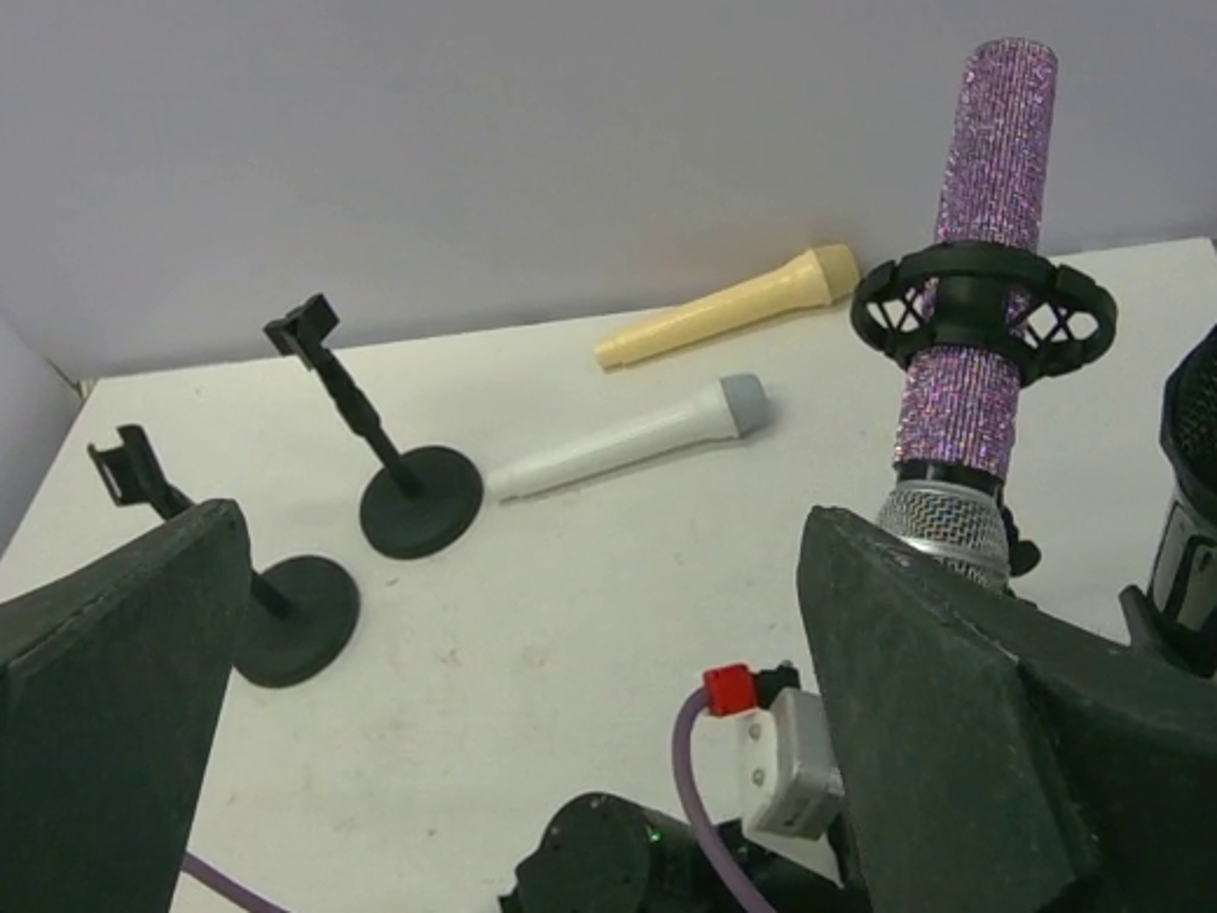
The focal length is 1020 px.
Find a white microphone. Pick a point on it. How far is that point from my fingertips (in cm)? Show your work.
Where the fingertips would meet: at (519, 516), depth ≈ 14.9 cm
White microphone: at (724, 410), depth ≈ 78.7 cm
Ahead = object depth - fingertip depth = 78.7 - 14.9 = 63.8 cm
Right of the fingertips ≈ 14.5 cm
Down from the fingertips ≈ -0.3 cm
Straight-line distance = √(ahead² + right² + down²) = √(63.8² + 14.5² + (-0.3)²) = 65.4 cm
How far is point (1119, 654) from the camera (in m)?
0.089
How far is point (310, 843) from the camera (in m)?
0.703
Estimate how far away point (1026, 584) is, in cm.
66.2
